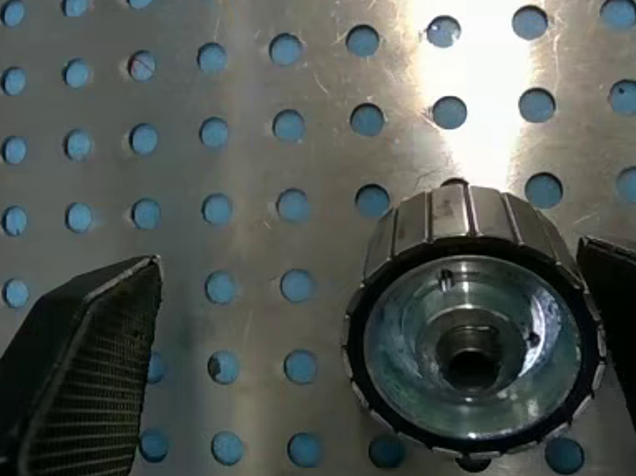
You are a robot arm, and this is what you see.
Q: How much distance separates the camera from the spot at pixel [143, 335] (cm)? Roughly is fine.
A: 10 cm.
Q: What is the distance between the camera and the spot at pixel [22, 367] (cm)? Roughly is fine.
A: 7 cm.
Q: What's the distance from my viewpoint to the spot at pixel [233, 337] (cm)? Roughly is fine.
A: 13 cm.
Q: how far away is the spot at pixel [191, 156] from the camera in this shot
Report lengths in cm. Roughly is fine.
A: 14 cm.
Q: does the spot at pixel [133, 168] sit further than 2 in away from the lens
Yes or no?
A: Yes.
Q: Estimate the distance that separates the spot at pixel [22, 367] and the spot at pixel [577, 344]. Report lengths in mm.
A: 67 mm.
